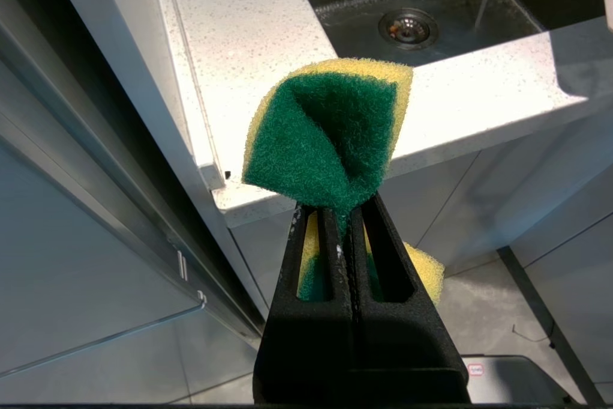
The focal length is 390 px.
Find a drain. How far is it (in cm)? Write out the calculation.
Pixel: (407, 25)
Opposite edges: (378, 28), (438, 28)
Span in the image = 438 - 378 = 60 px
Actual span ≈ 12.0 cm
Depth = focal length * actual span / span in the image = 390 * 12.0 / 60 = 78.0 cm
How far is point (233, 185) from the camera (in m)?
0.355
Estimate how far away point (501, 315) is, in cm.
113.9
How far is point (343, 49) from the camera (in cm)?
75.4
